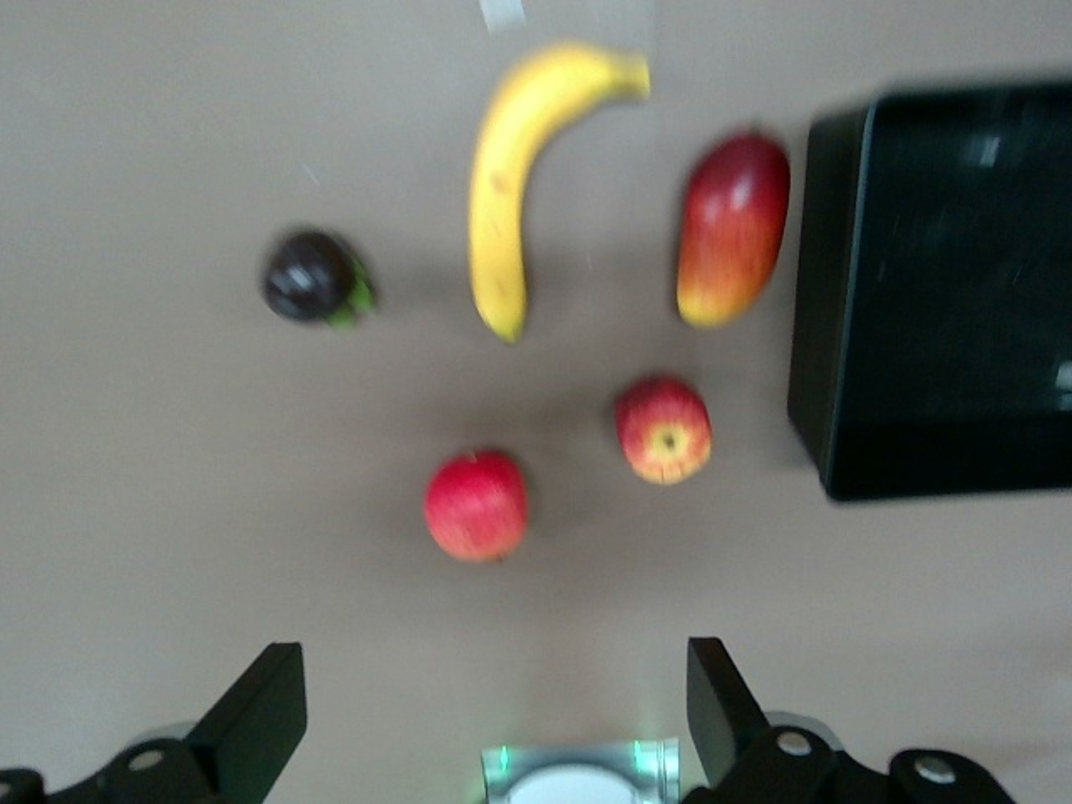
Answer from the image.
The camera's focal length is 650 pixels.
<question>How much is the width of the red pomegranate?</question>
<answer>7.5 cm</answer>
<question>I'm trying to tell which is farther from the camera, the banana or the box.</question>
<answer>The box</answer>
<question>Can the hand, opened 10 cm, get around the red-yellow mango? Write 1 for yes and 0 for no.</question>
<answer>1</answer>
<question>Guess the length of the red-yellow mango.</question>
<answer>11.6 cm</answer>
<question>Would a 3 cm slot accommodate the apple widthwise? Write 1 for yes and 0 for no.</question>
<answer>0</answer>
<question>What is the distance between the camera and the red-yellow mango?</question>
<answer>38.6 cm</answer>
